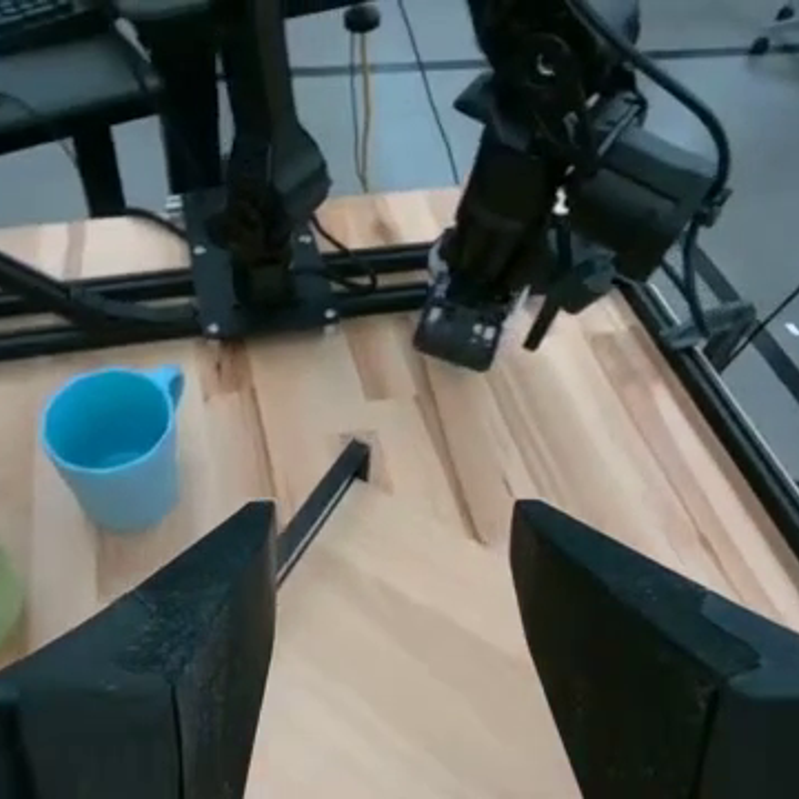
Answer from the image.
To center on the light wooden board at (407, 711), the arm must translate right.
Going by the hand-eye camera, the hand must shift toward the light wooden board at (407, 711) down.
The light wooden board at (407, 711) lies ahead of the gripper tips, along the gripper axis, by 16.7 centimetres.
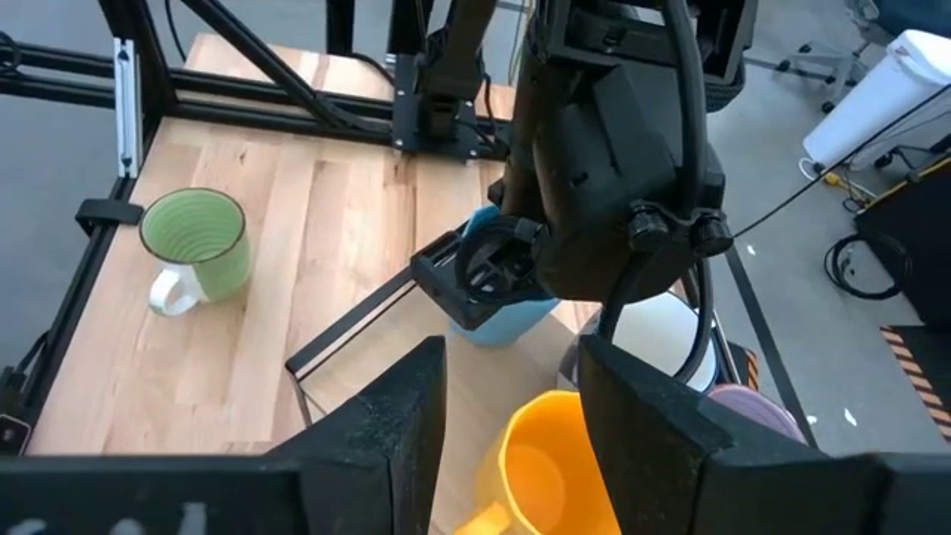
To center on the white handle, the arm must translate left.
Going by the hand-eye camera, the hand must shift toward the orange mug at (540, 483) down.
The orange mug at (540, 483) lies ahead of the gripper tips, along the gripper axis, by 17.7 centimetres.
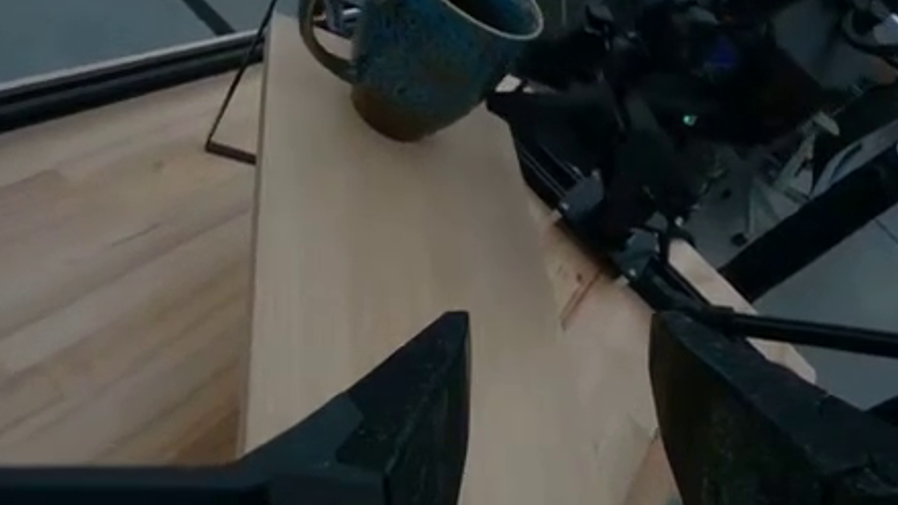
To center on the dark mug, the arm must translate left.
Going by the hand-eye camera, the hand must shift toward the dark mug up.
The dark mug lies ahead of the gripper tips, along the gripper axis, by 28.4 centimetres.
